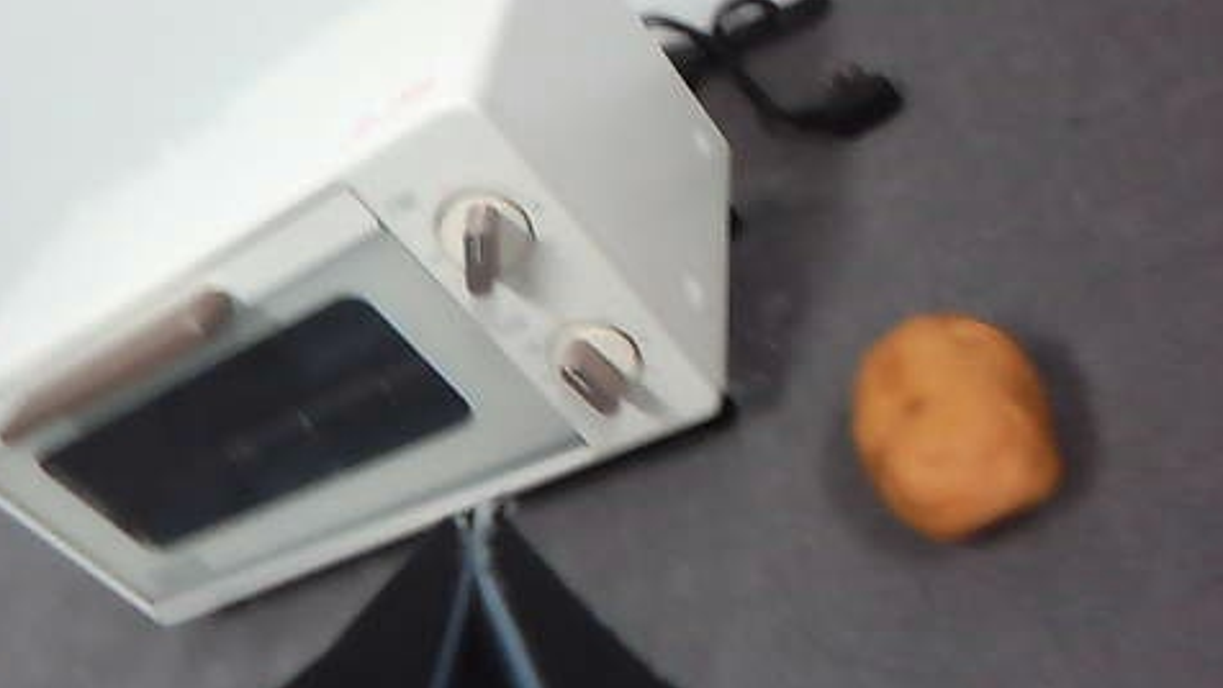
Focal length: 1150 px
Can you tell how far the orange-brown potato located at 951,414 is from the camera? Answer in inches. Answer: 14.5 inches
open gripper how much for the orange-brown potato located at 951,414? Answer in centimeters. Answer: 6.5 centimeters
